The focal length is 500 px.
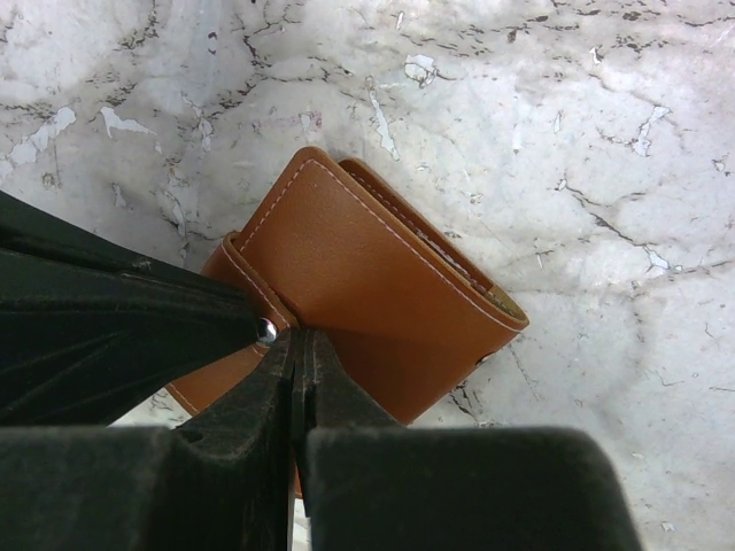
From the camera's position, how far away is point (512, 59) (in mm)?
129

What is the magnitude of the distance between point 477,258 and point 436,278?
0.02 m

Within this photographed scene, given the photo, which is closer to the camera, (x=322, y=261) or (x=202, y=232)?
(x=322, y=261)

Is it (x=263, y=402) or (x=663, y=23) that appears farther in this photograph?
(x=663, y=23)

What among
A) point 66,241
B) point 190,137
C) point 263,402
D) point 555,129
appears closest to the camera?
point 263,402

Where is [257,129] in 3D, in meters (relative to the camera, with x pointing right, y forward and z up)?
(-0.033, 0.149, 0.044)

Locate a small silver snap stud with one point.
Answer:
(265, 333)

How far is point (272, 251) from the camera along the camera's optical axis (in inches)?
5.64

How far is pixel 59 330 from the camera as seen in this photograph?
104mm

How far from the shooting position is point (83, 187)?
16.9 centimetres

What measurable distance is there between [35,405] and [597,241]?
14.8 centimetres

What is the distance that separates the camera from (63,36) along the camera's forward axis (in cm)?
15.1

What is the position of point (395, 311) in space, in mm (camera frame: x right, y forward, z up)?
(8, 141, -10)

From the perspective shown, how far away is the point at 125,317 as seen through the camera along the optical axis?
0.11m

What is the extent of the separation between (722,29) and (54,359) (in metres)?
0.17

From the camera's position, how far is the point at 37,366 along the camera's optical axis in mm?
107

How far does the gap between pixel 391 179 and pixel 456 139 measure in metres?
0.02

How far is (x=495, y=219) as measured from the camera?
0.14 metres
